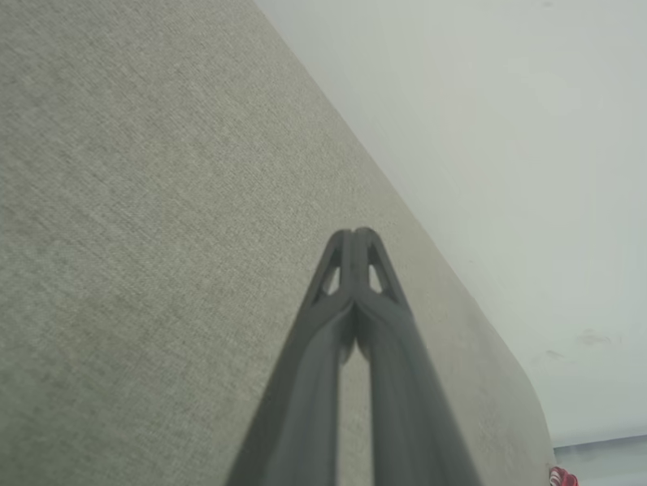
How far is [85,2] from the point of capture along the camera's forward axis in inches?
7.96

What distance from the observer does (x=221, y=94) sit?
0.260 meters

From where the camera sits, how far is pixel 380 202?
40.7 centimetres

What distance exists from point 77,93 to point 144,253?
0.251 feet

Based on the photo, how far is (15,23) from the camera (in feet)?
0.559

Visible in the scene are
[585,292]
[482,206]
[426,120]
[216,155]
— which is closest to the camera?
[216,155]

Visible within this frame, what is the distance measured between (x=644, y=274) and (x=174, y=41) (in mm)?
858

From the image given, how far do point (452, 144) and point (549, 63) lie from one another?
0.574 ft

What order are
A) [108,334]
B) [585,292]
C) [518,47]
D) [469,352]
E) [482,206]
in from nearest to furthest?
[108,334]
[469,352]
[518,47]
[482,206]
[585,292]

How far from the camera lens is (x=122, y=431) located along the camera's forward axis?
156 mm

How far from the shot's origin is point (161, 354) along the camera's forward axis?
173mm

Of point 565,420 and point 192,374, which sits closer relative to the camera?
point 192,374

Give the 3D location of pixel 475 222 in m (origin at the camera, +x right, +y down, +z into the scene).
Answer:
(0.268, -0.036, 0.685)

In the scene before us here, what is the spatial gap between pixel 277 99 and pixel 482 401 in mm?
356

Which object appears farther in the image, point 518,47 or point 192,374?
point 518,47

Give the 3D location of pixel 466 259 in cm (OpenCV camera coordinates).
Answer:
(27.2, 3.1, 74.4)

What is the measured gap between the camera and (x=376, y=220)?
0.373 m

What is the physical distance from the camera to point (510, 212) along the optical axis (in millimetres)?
661

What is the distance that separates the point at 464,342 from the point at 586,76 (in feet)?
1.322

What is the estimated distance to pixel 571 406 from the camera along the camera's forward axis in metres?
1.017

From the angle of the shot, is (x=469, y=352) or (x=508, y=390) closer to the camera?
(x=469, y=352)

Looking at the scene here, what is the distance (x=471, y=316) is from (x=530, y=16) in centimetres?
39.3

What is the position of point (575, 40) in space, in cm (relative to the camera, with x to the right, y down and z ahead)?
(33.2, -26.8, 47.2)
